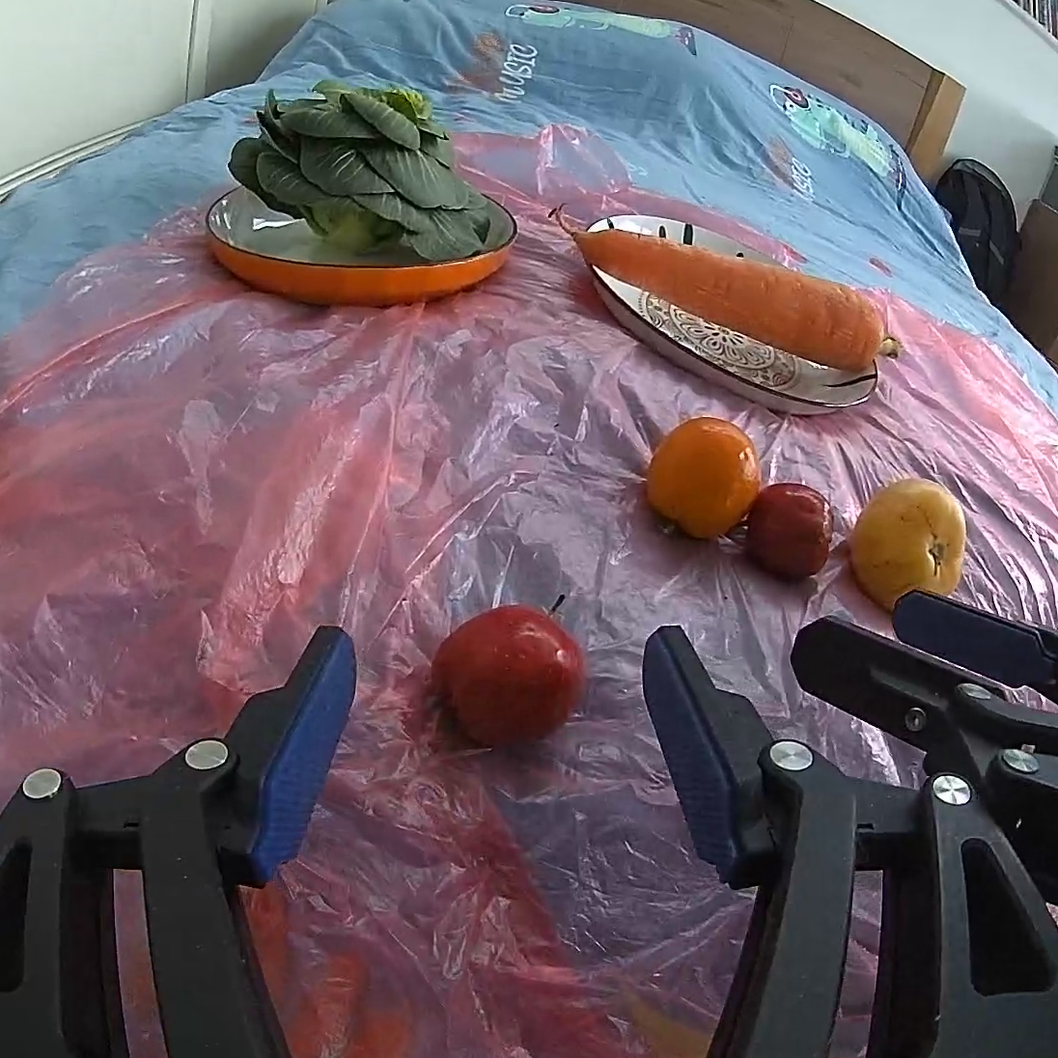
Question: Which side of the orange dish located at (357, 271) would you tap to send it away from the middle of the picture, right or left?
Answer: right

Question: Cropping slivers off the image's upper edge, which object is lost sooner, the leafy green vegetable located at (357, 161) or the red apple located at (508, 673)?
Answer: the leafy green vegetable

